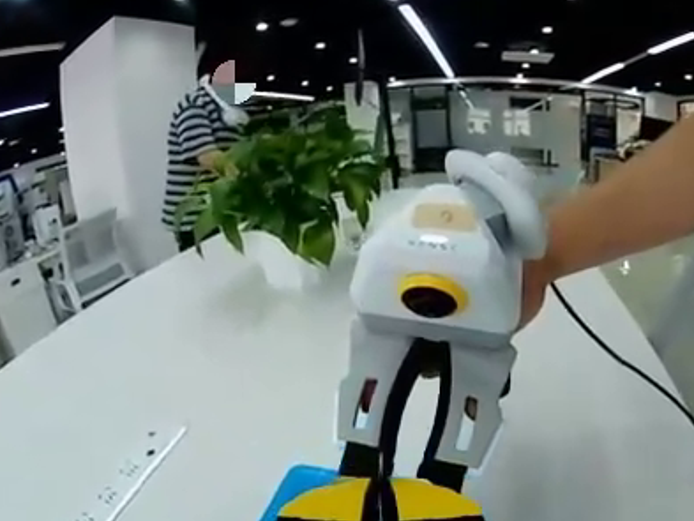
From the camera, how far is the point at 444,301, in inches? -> 5.5
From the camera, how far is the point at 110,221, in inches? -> 86.6
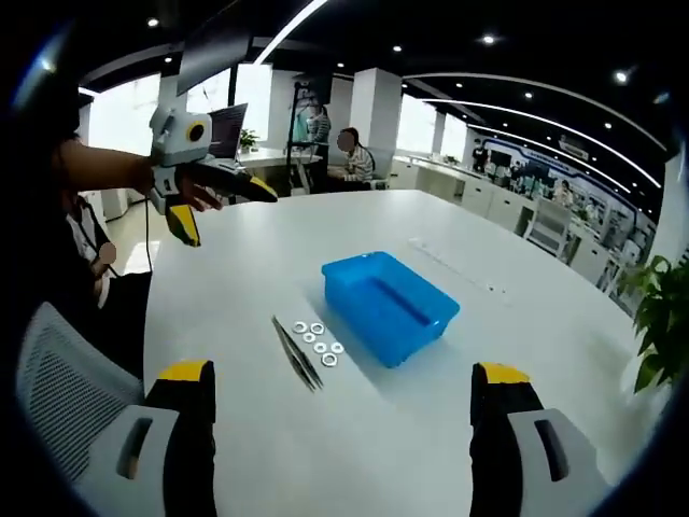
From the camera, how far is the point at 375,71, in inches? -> 121.6
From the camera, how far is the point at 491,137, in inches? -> 182.8
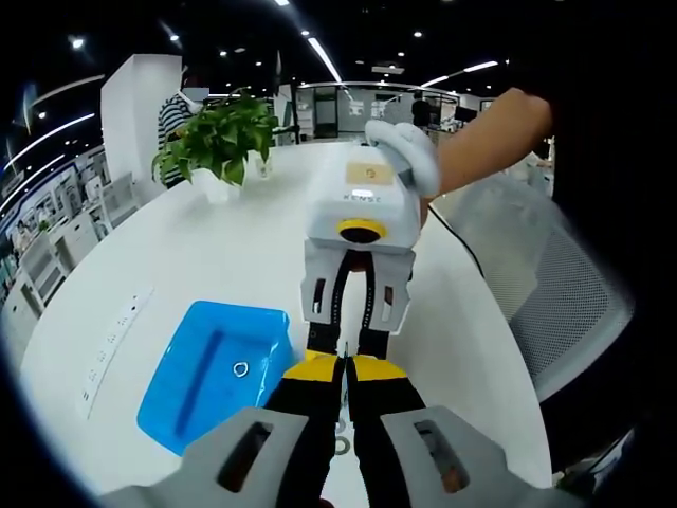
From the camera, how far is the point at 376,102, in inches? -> 190.9
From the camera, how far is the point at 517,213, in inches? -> 12.1
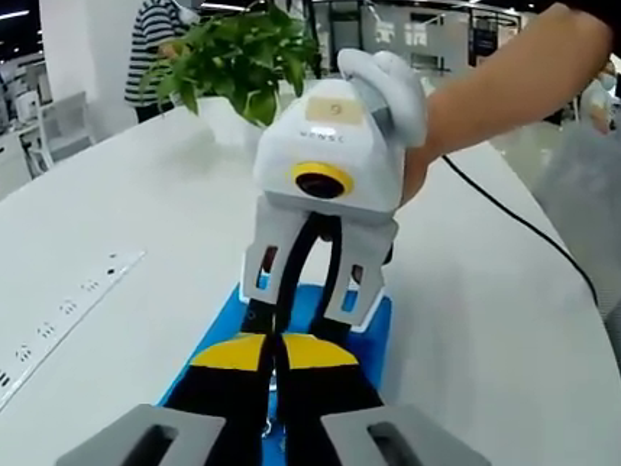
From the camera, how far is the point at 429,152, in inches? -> 8.2
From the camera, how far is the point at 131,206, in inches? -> 17.9
